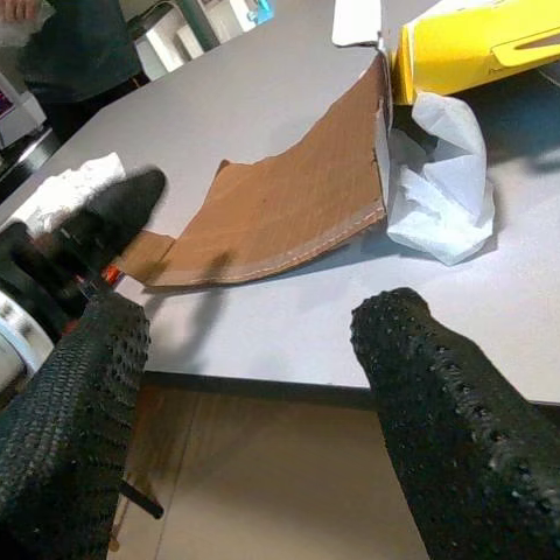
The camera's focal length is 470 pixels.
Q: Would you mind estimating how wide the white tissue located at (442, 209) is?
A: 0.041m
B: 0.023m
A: A
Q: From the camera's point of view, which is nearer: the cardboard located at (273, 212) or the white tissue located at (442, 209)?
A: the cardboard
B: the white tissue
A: B
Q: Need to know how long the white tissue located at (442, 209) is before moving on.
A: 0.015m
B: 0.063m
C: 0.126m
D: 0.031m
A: B
